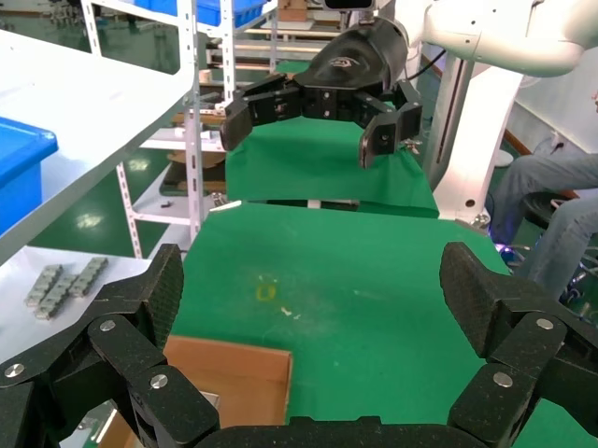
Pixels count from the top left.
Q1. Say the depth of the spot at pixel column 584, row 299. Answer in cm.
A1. Roughly 207 cm.

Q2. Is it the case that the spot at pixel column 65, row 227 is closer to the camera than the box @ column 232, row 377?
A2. No.

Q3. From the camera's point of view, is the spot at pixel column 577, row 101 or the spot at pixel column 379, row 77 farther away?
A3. The spot at pixel column 577, row 101.

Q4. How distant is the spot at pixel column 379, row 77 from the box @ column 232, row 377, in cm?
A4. Roughly 41 cm.

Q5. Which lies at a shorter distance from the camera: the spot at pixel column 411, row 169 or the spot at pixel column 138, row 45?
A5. The spot at pixel column 411, row 169.

